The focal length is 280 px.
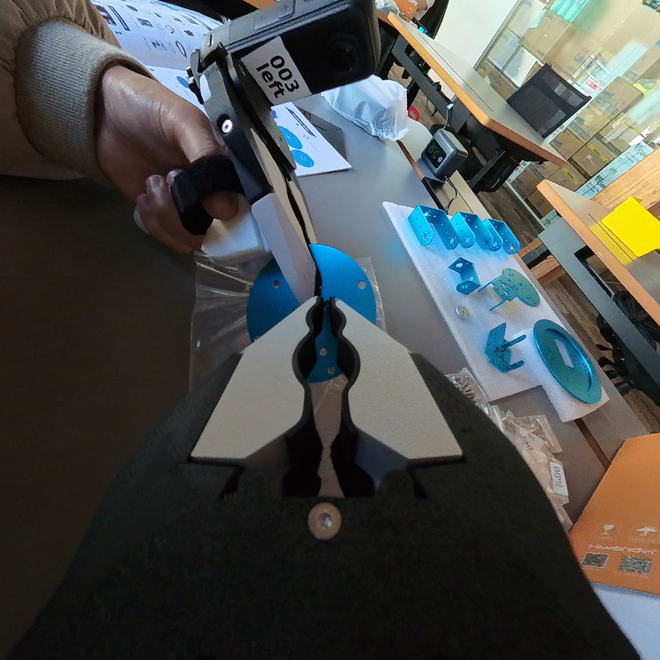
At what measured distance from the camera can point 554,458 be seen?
0.908 ft

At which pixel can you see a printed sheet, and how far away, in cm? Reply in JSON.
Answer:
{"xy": [314, 157], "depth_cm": 40.4}

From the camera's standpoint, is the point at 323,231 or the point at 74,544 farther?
the point at 323,231

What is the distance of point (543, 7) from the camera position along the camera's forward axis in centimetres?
338.6

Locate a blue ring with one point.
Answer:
(568,360)

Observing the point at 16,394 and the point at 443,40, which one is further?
the point at 443,40

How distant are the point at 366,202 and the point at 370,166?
11.6cm

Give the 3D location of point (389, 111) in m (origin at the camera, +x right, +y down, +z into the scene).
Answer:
(0.110, -0.405, 0.514)

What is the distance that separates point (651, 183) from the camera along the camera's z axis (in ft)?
5.539

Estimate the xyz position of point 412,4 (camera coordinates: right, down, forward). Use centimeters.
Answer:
(67.5, -266.6, 227.1)

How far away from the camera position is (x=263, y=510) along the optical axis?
5.1 centimetres

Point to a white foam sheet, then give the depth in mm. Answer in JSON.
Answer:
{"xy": [421, 257], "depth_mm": 384}

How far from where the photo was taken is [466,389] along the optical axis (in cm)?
28.7

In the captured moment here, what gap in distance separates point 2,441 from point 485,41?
6040mm

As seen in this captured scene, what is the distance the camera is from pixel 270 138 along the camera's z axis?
170mm

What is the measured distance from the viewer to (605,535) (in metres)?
0.228

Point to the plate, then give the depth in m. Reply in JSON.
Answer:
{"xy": [342, 275], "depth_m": 0.155}

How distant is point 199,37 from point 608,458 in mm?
783

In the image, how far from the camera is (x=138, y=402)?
0.169m

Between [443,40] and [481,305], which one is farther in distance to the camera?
[443,40]

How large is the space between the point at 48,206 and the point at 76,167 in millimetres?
38
